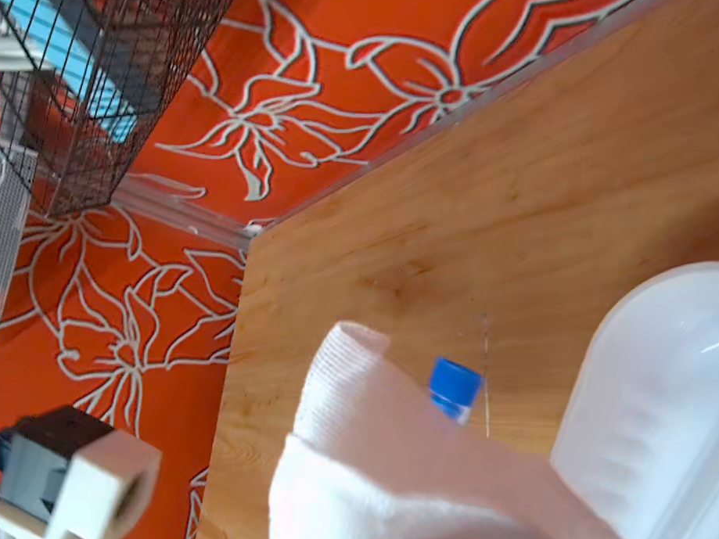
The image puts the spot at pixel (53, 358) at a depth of 75.2 centimeters.
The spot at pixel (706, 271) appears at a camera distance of 25.8 centimeters.
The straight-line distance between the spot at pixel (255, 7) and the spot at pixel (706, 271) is 42.4 centimeters.
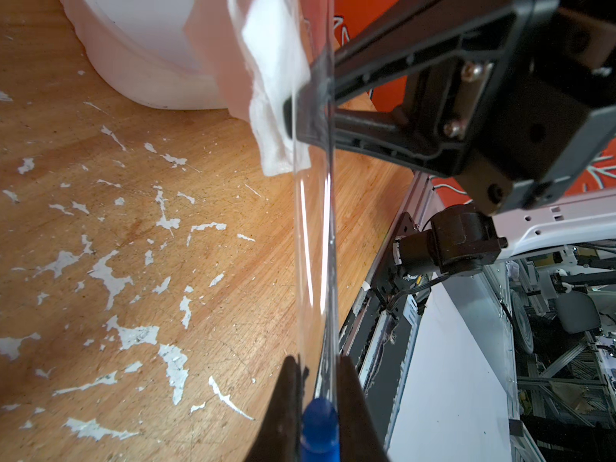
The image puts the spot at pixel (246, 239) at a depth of 25.9 centimeters.
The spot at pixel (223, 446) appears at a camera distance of 19.9 centimeters.
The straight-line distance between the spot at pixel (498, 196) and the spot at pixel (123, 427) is 24.3 centimeters.
